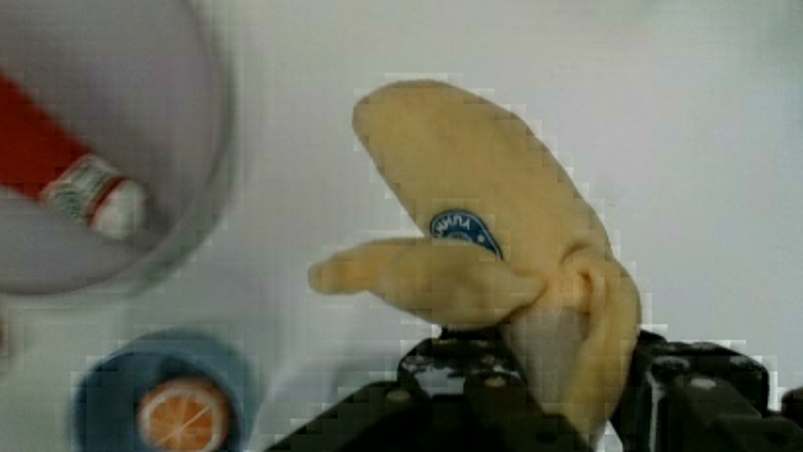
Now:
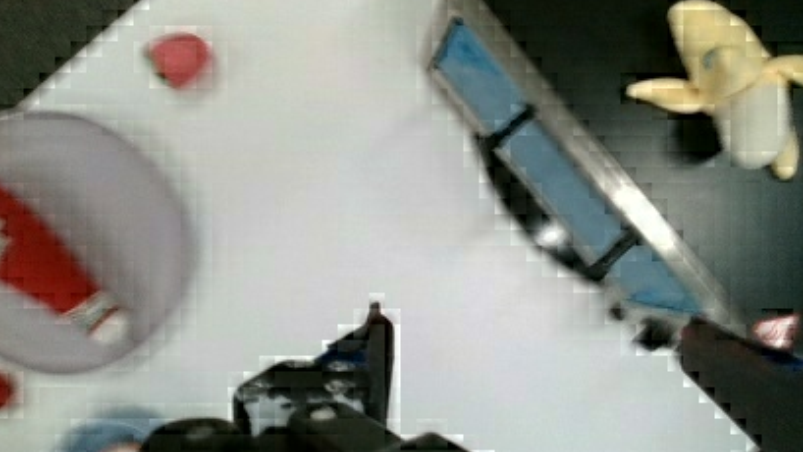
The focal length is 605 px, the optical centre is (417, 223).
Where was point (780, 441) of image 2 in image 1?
on the gripper
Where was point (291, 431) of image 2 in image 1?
on the gripper
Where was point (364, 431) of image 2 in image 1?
on the gripper
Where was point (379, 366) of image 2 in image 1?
on the gripper
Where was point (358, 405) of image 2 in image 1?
on the gripper
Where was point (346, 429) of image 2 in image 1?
on the gripper
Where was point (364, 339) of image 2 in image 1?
on the gripper
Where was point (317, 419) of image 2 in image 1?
on the gripper
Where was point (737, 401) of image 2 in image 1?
on the gripper
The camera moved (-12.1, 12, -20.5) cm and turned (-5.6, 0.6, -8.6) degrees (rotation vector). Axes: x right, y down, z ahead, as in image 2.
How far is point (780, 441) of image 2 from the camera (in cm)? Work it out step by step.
In image 1: it moves with the camera, so can't triangulate
Estimated depth ≈ 13.0 cm
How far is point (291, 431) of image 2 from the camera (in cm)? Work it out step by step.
In image 1: it moves with the camera, so can't triangulate
Estimated depth ≈ 9.9 cm
